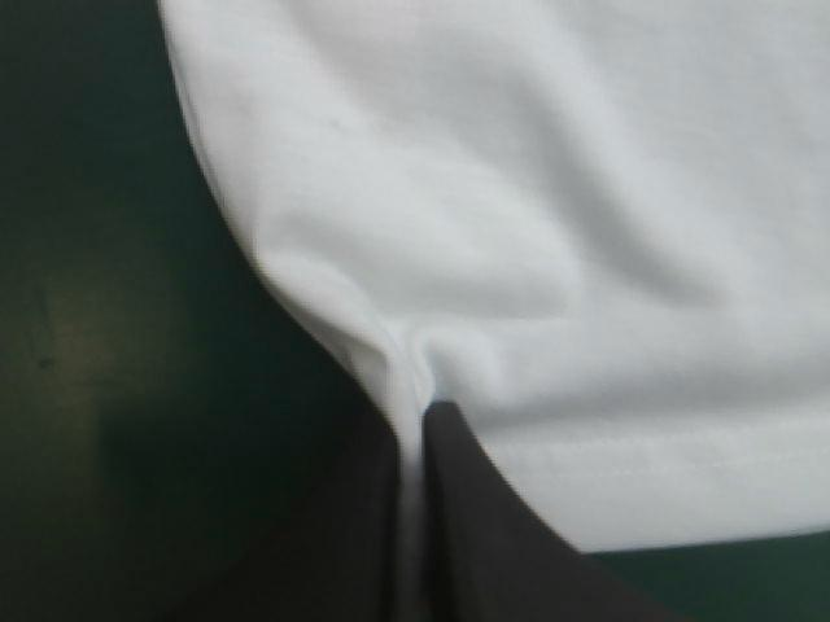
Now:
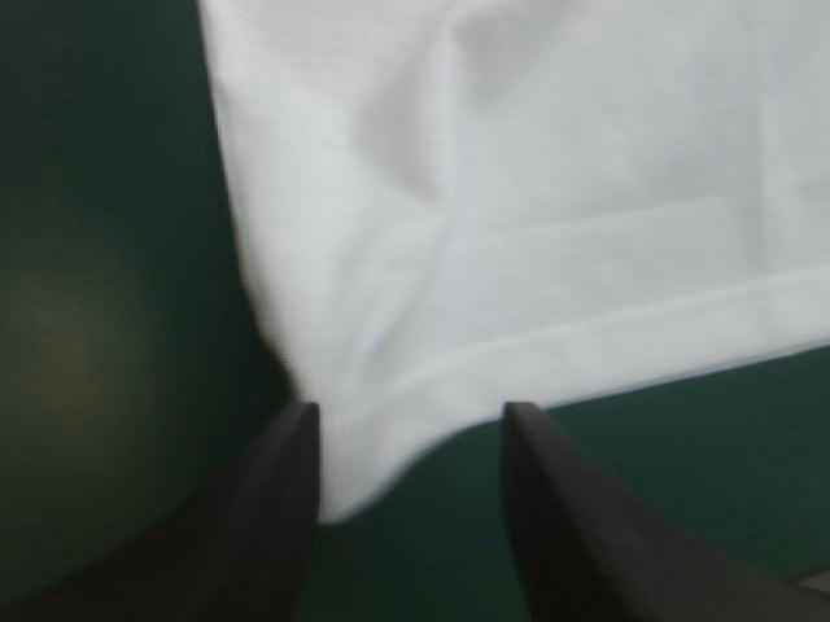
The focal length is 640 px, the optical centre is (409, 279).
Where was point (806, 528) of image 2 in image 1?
out of view
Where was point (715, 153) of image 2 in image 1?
out of view
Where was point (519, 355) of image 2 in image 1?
out of view
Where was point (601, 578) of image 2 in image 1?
on the gripper
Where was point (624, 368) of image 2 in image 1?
out of view
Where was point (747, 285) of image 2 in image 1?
out of view
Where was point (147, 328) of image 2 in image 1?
out of view
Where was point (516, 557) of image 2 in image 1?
on the gripper
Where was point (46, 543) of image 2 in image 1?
out of view
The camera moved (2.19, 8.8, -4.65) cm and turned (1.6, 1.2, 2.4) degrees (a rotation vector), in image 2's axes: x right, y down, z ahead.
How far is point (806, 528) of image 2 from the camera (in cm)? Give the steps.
Same point in image 1: out of view, so can't triangulate
Depth ~ 19.1 cm
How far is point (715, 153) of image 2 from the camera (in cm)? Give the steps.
Same point in image 1: out of view, so can't triangulate
Depth ~ 18.0 cm
